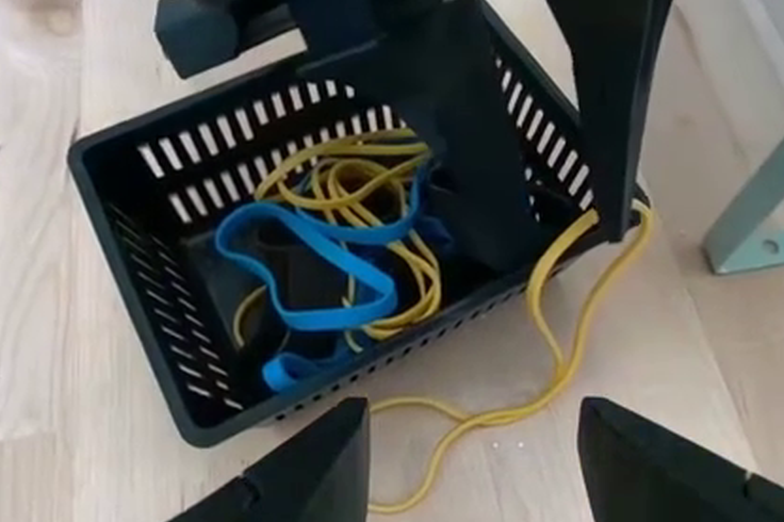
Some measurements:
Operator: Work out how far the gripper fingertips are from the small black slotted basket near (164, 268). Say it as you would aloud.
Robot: Six inches.
